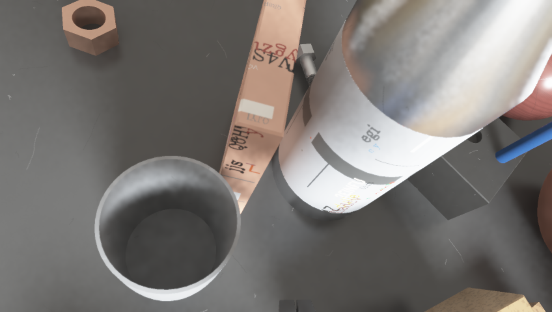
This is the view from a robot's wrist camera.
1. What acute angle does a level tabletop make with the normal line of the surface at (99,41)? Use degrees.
0°
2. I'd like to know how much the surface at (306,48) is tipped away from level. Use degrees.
0°
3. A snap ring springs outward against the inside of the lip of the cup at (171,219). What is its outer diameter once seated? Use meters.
0.044 m
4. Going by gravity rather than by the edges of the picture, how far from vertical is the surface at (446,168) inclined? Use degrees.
0°
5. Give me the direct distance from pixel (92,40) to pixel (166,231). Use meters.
0.109 m
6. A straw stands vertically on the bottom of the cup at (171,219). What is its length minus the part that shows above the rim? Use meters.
0.055 m
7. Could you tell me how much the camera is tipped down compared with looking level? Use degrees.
62°
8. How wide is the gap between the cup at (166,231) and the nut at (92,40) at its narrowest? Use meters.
0.096 m
